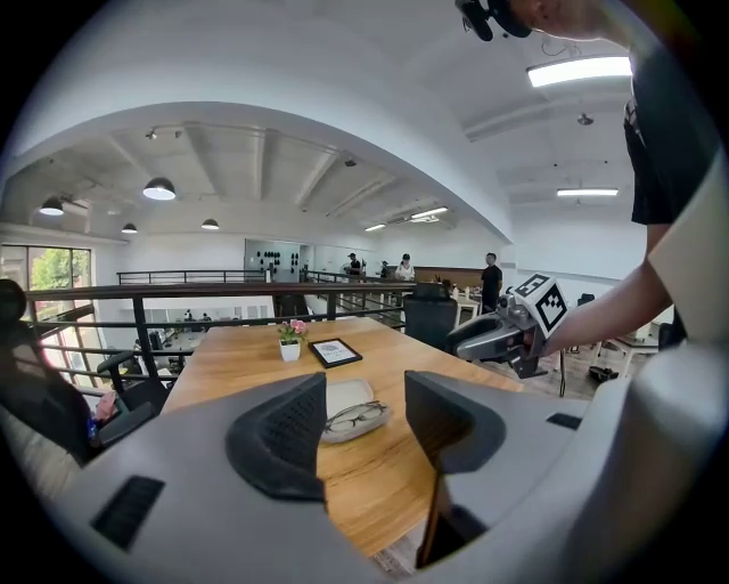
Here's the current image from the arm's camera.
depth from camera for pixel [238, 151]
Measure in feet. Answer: Approx. 8.5 feet
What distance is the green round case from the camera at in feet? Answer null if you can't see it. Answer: null
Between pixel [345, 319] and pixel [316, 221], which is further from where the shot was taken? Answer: Pixel [316, 221]
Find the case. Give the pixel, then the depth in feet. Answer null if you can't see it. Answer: [347, 403], 1.2 feet
